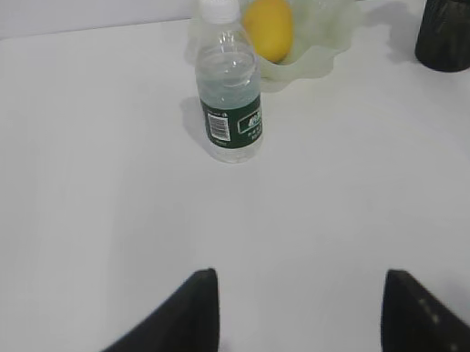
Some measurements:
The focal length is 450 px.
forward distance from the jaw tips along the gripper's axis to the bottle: 31cm
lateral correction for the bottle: Left
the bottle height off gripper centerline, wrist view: Up: 3cm
